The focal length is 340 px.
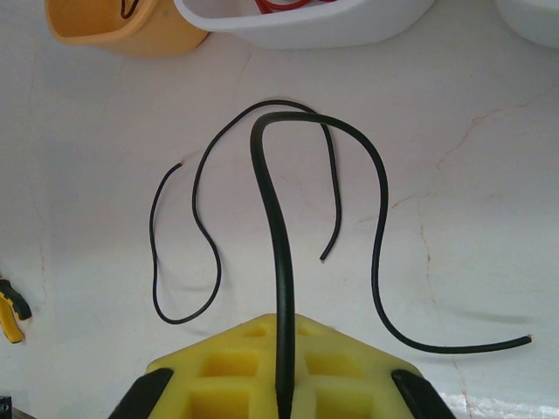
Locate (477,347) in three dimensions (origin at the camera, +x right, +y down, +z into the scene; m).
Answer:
(0.102, 0.071, 0.174)

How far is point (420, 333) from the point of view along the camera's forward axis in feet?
0.622

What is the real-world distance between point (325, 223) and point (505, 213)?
98mm

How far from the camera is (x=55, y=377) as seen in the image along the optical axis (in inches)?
16.38

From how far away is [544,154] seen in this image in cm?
16.0

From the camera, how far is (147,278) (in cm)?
32.0

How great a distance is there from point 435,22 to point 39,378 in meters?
0.568

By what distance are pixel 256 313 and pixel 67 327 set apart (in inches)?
11.16

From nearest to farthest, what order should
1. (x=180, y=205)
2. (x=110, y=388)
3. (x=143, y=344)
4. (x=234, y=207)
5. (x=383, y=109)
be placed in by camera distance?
(x=383, y=109)
(x=234, y=207)
(x=180, y=205)
(x=143, y=344)
(x=110, y=388)

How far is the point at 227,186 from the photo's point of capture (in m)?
0.267

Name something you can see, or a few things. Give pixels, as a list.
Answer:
- thick black cable [271,201]
- thinner black cable [197,217]

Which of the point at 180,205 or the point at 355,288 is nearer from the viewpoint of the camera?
the point at 355,288

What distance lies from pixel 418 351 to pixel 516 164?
111 mm

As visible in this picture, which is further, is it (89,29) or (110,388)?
(110,388)

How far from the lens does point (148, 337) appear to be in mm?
318

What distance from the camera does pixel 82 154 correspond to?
38.5 cm

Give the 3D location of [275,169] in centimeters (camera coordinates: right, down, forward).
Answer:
(-0.2, -2.8, 24.3)

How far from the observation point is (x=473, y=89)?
0.176 m
